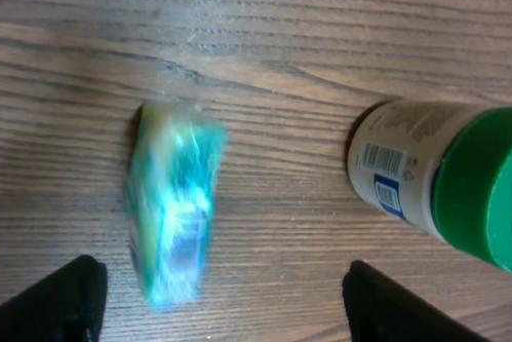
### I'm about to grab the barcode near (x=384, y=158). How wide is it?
Roughly 1.2 cm

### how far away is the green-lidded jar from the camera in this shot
Roughly 13.4 cm

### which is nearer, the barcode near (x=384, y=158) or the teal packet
The teal packet

